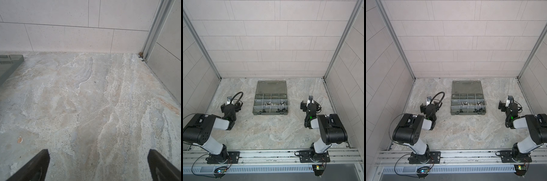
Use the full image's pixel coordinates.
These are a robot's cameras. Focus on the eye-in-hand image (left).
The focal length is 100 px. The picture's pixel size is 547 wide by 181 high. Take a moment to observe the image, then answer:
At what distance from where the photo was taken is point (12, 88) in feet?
0.84

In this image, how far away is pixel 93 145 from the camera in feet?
0.55

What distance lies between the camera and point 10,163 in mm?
149

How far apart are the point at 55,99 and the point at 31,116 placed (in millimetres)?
55

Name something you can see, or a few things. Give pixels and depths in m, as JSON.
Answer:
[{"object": "corner posts", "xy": [148, 47], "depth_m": 0.421}]

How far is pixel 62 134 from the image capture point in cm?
18.0

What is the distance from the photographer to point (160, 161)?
0.219 ft

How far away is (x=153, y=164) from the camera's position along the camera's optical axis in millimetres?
75

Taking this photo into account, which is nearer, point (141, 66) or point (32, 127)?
point (32, 127)

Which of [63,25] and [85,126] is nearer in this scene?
[85,126]

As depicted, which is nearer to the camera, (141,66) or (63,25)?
(141,66)

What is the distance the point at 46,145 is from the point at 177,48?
1.420 ft

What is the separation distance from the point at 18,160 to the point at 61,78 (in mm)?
187

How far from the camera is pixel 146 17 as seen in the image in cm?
38.0

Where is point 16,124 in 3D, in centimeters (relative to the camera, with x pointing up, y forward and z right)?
(-5.9, 19.2, -13.5)

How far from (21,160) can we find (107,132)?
139mm

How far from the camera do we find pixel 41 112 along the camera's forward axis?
21.2 cm

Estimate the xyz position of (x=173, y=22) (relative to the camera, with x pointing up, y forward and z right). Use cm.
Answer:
(20.7, 32.9, 27.3)
